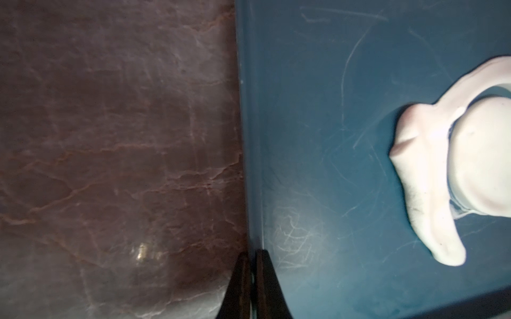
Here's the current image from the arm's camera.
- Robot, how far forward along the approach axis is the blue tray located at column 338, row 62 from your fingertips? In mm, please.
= 42
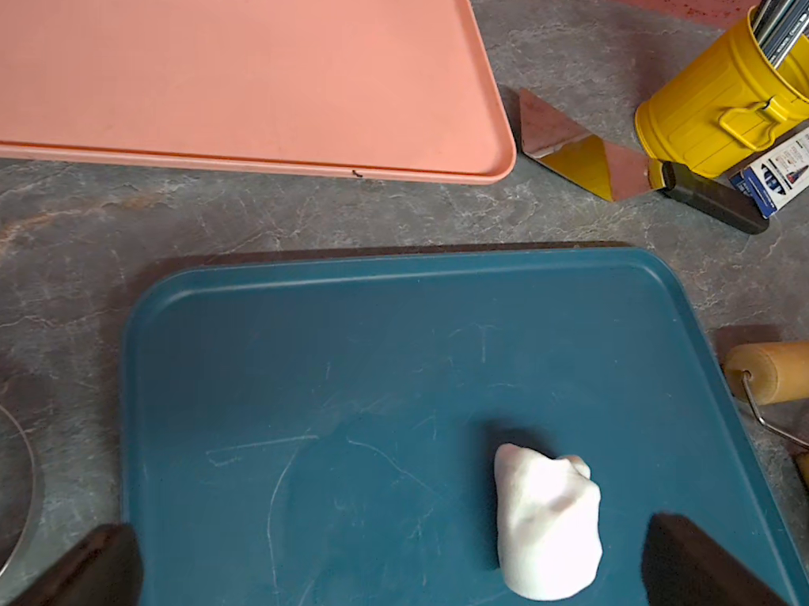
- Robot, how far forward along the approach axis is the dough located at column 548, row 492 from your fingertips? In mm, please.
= 110
